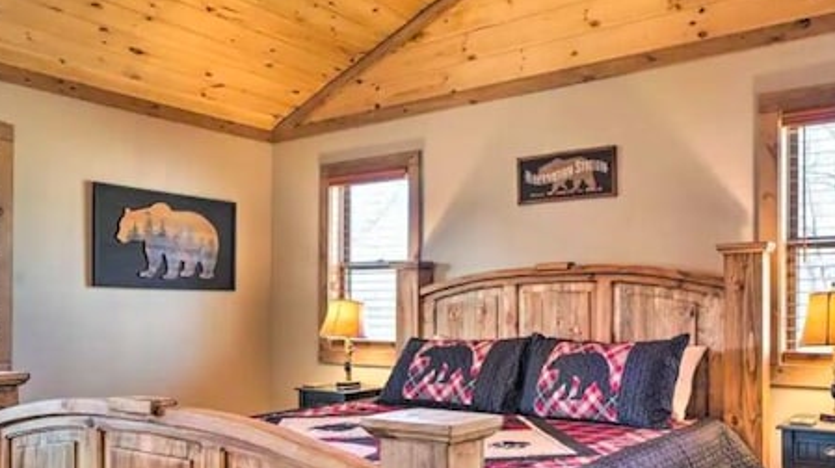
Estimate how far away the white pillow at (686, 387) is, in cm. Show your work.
Edge pixels: (697, 344), (674, 421)
Physical size ≈ 36.3 cm
Size in pixels = √((697 − 674)² + (421 − 344)²) = 80 px
Focal length ≈ 800 px
Depth = focal length × physical size / size in pixels = 800 × 36.3 / 80 = 363.0 cm
